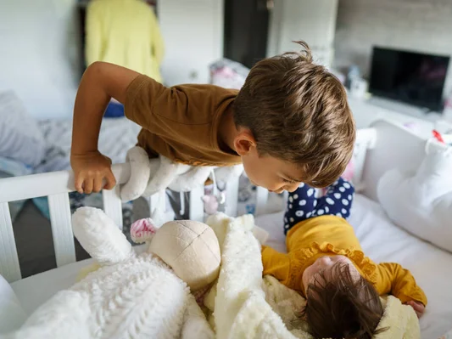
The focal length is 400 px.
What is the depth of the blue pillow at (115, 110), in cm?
214.8
